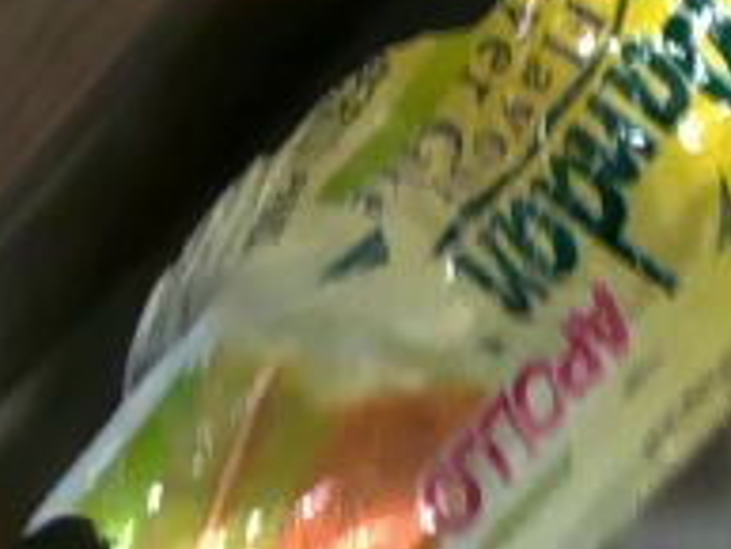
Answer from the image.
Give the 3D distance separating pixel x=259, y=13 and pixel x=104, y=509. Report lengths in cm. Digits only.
5.6
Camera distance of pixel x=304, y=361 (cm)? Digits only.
12.0
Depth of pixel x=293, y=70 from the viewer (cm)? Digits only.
14.2
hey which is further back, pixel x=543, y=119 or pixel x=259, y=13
pixel x=259, y=13
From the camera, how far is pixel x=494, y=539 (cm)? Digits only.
11.7
